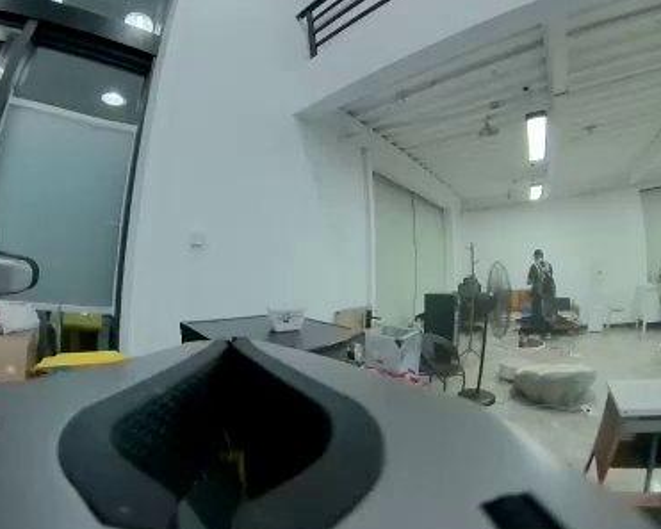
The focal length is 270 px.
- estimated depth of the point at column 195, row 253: 1.43m
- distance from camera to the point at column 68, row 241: 1.09m
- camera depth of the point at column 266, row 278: 1.89m
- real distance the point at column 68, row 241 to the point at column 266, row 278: 1.34m
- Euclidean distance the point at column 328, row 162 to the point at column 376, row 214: 1.21m
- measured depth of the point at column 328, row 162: 2.46m
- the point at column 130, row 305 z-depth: 1.15m
